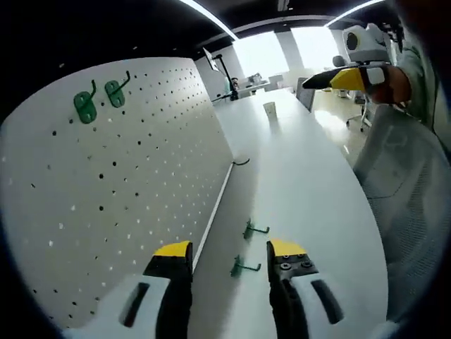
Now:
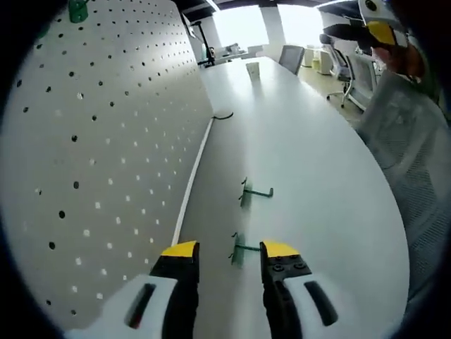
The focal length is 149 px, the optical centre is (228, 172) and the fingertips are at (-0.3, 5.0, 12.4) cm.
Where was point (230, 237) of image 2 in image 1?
[233, 258]
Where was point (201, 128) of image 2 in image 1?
[221, 173]
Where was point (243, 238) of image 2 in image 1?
[243, 260]
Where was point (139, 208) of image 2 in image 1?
[159, 239]
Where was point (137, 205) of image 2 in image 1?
[158, 238]
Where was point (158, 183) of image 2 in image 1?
[174, 223]
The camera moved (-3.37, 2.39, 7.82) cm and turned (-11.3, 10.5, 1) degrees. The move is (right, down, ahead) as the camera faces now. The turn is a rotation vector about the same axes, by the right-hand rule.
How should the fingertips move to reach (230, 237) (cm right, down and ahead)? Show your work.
Match in image 1: (233, 258)
Lens distortion: too large to triangulate
Depth ≈ 17.4 cm
Right of the camera ≈ 0.3 cm
Down from the camera ≈ 8.1 cm
From the fingertips = (right, down, depth) - fingertips = (0.3, 8.1, 17.4) - (-0.3, 5.0, 12.4) = (0.6, 3.1, 5.0) cm
Between the fingers? no
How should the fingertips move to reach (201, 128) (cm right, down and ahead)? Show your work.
Match in image 1: (221, 173)
Lens distortion: too large to triangulate
Depth ≈ 32.1 cm
Right of the camera ≈ -5.9 cm
Down from the camera ≈ -9.8 cm
From the fingertips = (right, down, depth) - fingertips = (-5.9, -9.8, 32.1) - (-0.3, 5.0, 12.4) = (-5.6, -14.8, 19.7) cm
Between the fingers? no
